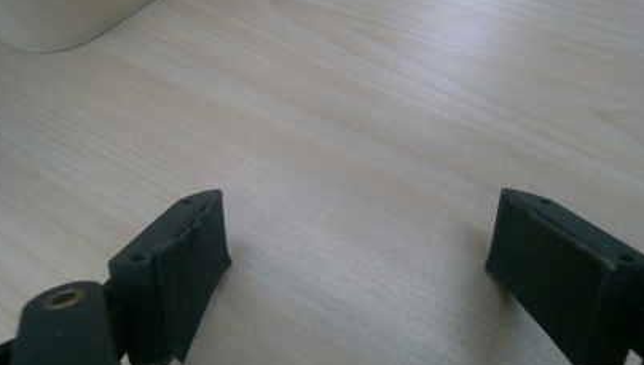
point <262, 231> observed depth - 0.107 m.
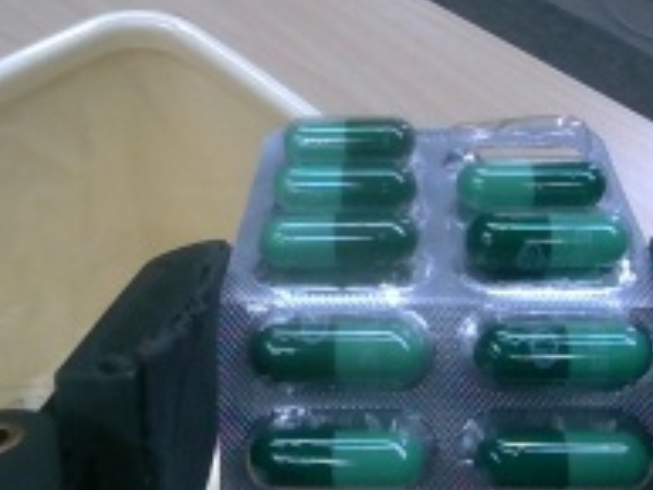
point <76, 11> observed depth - 0.478 m.
